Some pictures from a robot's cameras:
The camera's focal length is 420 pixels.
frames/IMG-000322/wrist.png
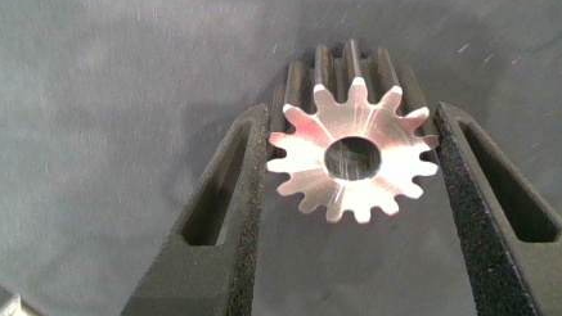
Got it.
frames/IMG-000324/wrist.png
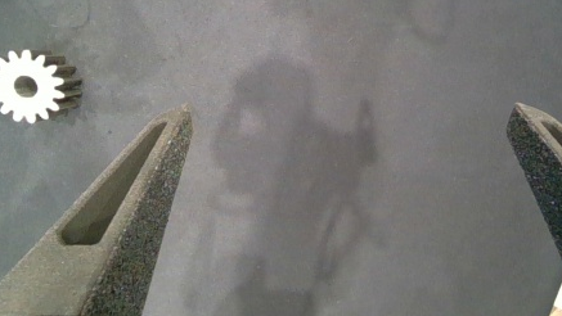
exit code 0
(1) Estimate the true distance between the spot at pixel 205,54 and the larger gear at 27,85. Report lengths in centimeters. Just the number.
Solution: 12.5
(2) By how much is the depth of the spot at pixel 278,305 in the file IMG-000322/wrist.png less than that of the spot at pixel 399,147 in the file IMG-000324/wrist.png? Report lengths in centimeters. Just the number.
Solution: 15.5
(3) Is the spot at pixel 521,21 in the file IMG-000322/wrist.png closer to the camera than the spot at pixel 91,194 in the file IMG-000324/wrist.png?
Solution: Nope.
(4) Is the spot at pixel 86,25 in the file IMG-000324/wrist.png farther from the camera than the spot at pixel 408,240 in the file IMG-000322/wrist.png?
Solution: Yep.
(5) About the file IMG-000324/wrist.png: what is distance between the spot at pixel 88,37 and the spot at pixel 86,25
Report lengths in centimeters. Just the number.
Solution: 0.9
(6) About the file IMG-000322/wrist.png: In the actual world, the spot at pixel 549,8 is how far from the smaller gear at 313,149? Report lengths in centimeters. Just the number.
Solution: 8.7
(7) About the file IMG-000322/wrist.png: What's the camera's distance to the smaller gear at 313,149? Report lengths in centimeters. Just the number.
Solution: 11.3
